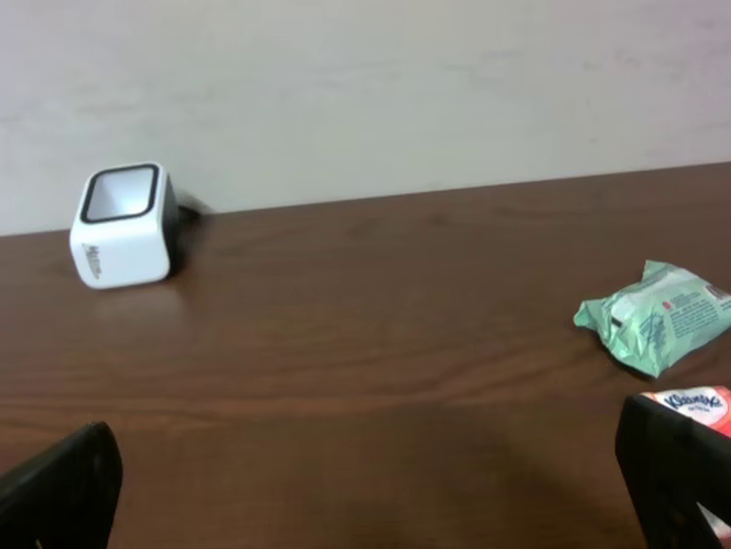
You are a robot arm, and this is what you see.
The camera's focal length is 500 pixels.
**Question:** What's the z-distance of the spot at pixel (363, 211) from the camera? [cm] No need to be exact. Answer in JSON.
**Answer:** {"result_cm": 58}

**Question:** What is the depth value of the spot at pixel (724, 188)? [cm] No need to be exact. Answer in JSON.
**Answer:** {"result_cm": 55}

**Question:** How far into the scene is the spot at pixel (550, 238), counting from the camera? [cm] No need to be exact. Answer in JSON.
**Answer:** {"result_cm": 49}

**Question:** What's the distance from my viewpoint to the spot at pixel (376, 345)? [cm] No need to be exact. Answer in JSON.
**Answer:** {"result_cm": 38}

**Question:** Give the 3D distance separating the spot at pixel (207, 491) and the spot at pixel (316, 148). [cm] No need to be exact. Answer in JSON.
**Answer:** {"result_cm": 40}

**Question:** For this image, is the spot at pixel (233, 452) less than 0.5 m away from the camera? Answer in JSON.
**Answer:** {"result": true}

